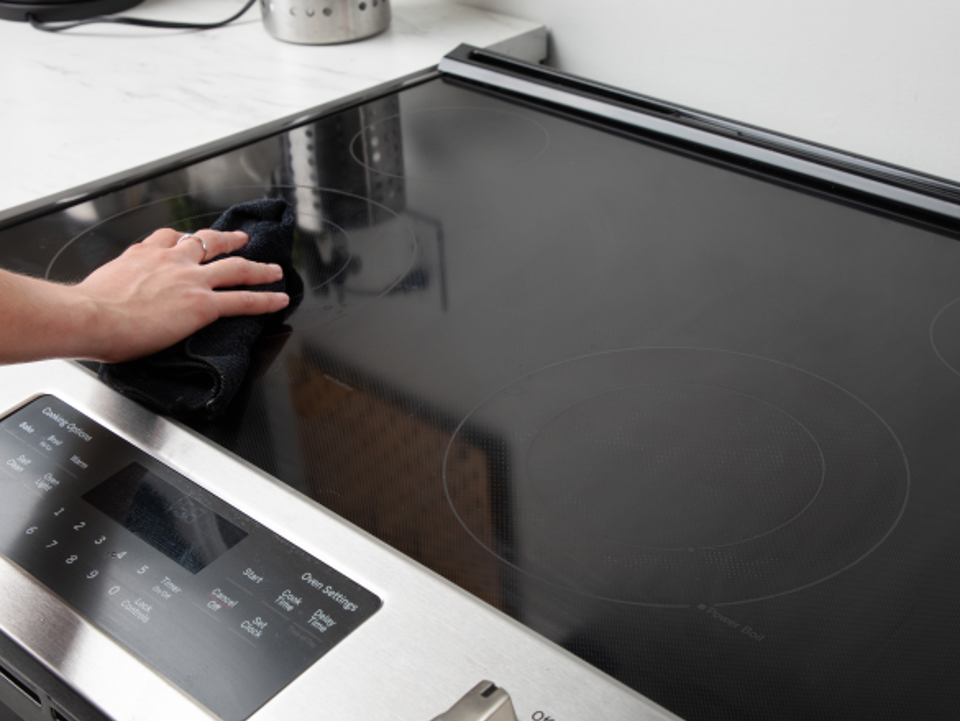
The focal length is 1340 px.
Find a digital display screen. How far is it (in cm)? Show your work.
Position in the image: (164, 518)
Endpoints: (100, 483), (227, 551)
Apparent size = √((227 - 100)² + (551 - 483)²) = 144 px
Real size ≈ 8.3 cm
Depth = focal length · real size / apparent size = 1340 · 8.3 / 144 = 77.2 cm
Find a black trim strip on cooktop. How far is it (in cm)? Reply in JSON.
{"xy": [845, 169], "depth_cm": 111.7}
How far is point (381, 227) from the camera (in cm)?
107.5
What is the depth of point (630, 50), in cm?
139.4
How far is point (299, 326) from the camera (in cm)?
94.8
